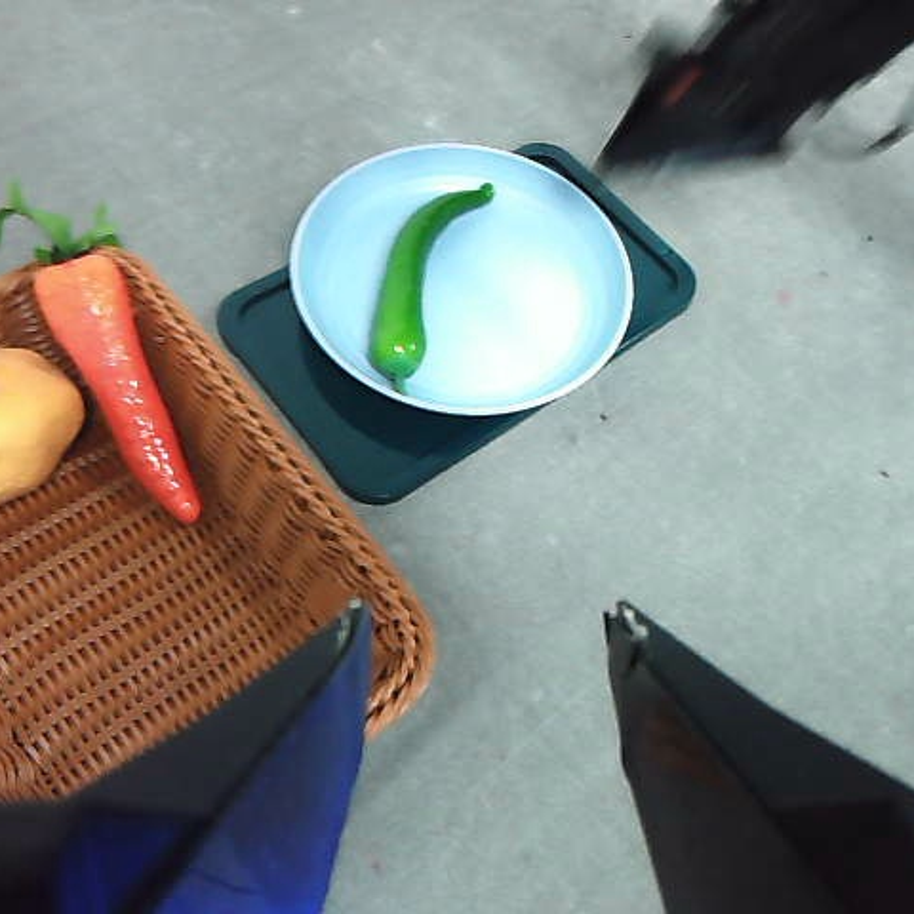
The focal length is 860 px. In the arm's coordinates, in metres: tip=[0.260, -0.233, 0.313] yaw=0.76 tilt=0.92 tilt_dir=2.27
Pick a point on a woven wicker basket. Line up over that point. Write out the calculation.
Woven wicker basket: pixel (61, 627)
Spot straight below the gripper: (440, 897)
Gap right in the image ≈ -0.180 m
Gap up in the image ≈ 0.109 m
Image right, in the arm's axes = (cos(yaw), sin(yaw)) = (cos(0.76), sin(0.76)) = (0.725, 0.689)
Image up, in the arm's axes = (-sin(yaw), cos(yaw)) = (-0.689, 0.725)
Move = gap right · image right + gap up · image up = -0.180 · (0.725, 0.689) + 0.109 · (-0.689, 0.725) = (-0.206, -0.045) m
New position = tip + move = (0.260, -0.233) + (-0.206, -0.045) = (0.054, -0.278) m
Distance to move = √((-0.206)² + (-0.045)²) = 0.211 m
Lined up already (within 0.02 m)? 0.211 ≥ 0.02, so no
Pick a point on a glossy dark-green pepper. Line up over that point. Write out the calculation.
Glossy dark-green pepper: pixel (398, 337)
Spot straight below the gripper: (440, 897)
Gap right in the image ≈ -0.033 m
Gap up in the image ≈ 0.276 m
Image right, in the arm's axes = (cos(yaw), sin(yaw)) = (cos(0.76), sin(0.76)) = (0.725, 0.689)
Image up, in the arm's axes = (-sin(yaw), cos(yaw)) = (-0.689, 0.725)
Move = gap right · image right + gap up · image up = -0.033 · (0.725, 0.689) + 0.276 · (-0.689, 0.725) = (-0.214, 0.177) m
New position = tip + move = (0.260, -0.233) + (-0.214, 0.177) = (0.046, -0.056) m
Distance to move = √((-0.214)² + 0.177²) = 0.278 m
Lined up already (within 0.02 m)? 0.278 ≥ 0.02, so no
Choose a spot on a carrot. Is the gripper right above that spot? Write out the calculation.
Carrot: pixel (82, 294)
Spot straight below the gripper: (440, 897)
Gap right in the image ≈ -0.183 m
Gap up in the image ≈ 0.250 m
Image right, in the arm's axes = (cos(yaw), sin(yaw)) = (cos(0.76), sin(0.76)) = (0.725, 0.689)
Image up, in the arm's axes = (-sin(yaw), cos(yaw)) = (-0.689, 0.725)
Move = gap right · image right + gap up · image up = -0.183 · (0.725, 0.689) + 0.250 · (-0.689, 0.725) = (-0.305, 0.055) m
New position = tip + move = (0.260, -0.233) + (-0.305, 0.055) = (-0.045, -0.178) m
Distance to move = √((-0.305)² + 0.055²) = 0.310 m
Lined up (within 0.02 m)? 0.310 ≥ 0.02, so no
